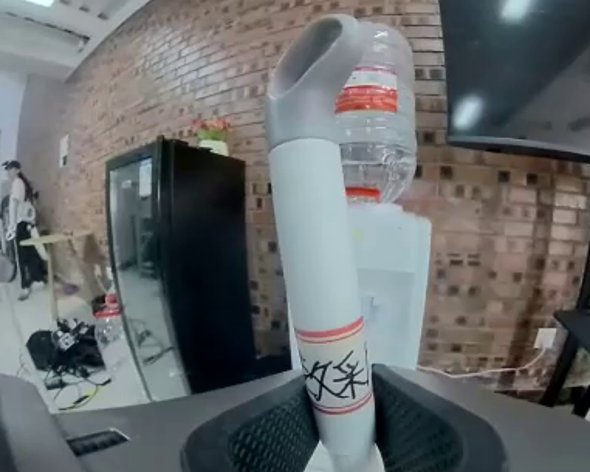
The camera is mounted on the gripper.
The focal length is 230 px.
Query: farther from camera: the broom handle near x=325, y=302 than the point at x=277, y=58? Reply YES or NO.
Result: NO.
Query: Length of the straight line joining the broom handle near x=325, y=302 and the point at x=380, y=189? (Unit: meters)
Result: 0.460 m.
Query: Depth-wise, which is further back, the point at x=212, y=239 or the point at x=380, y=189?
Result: The point at x=212, y=239.
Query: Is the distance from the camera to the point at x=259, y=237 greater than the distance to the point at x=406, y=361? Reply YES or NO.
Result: YES.
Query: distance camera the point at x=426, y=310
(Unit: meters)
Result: 0.772 m.
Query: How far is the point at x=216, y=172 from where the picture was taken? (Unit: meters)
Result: 0.860 m.
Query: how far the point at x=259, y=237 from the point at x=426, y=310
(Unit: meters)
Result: 0.767 m.
